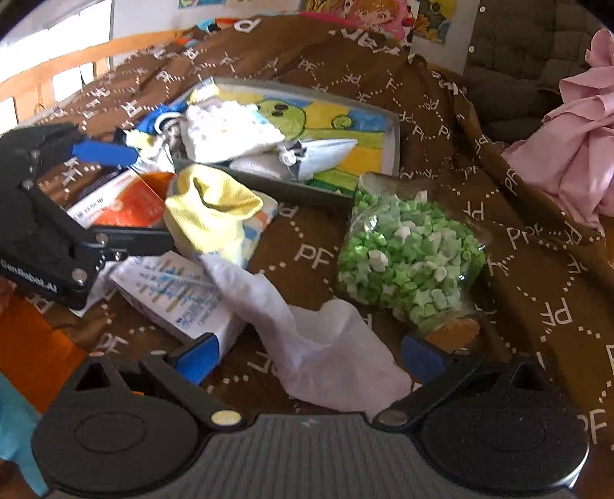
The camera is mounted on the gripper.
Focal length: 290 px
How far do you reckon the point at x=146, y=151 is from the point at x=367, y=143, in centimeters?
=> The distance from the point at x=146, y=151 to the point at x=367, y=143 is 31.6cm.
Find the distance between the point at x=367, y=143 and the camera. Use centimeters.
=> The point at x=367, y=143 has a depth from the camera of 40.8cm.
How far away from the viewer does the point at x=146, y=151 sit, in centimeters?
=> The estimated depth of the point at x=146, y=151 from the camera is 25.7cm.
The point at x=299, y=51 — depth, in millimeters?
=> The point at x=299, y=51 lies at roughly 451mm from the camera.
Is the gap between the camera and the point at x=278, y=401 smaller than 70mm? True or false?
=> False
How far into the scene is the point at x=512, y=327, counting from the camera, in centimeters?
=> Looking through the camera, the point at x=512, y=327 is about 18.3cm away.
